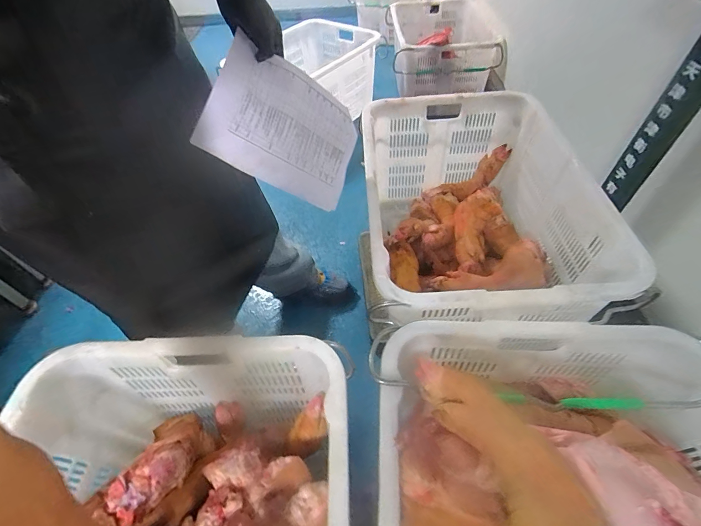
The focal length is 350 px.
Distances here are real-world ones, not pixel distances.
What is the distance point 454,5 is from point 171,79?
1850 mm

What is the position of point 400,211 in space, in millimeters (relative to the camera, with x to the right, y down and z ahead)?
(170, -176, 1178)

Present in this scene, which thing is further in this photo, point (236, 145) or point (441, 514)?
point (236, 145)

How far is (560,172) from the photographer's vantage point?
79.6 centimetres

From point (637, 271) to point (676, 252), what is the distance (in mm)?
328

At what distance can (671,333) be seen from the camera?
0.494 metres

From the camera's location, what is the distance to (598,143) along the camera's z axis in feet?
2.714

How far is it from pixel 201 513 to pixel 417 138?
1.000 meters

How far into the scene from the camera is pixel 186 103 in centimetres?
53.0

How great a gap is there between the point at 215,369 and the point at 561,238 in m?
0.804

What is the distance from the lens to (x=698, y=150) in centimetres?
53.5

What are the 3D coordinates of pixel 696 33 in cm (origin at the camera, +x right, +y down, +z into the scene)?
(48.0, -31.8, 47.9)

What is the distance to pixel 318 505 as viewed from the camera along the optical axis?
0.466 meters

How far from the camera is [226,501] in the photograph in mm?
498

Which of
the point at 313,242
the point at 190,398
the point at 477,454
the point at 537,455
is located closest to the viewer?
the point at 537,455

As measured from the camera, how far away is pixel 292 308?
119.1 cm

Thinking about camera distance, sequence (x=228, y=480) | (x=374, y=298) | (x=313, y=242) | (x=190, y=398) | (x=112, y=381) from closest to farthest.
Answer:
(x=228, y=480) → (x=112, y=381) → (x=190, y=398) → (x=374, y=298) → (x=313, y=242)

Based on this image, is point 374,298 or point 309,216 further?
point 309,216

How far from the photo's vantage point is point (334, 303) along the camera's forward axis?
115.8 cm

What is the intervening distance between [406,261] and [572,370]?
0.451 m

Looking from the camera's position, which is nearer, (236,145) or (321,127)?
(236,145)

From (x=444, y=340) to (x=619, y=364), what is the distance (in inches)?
11.49

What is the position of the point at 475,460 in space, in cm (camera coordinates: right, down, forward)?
(14.0, 22.0, 38.6)
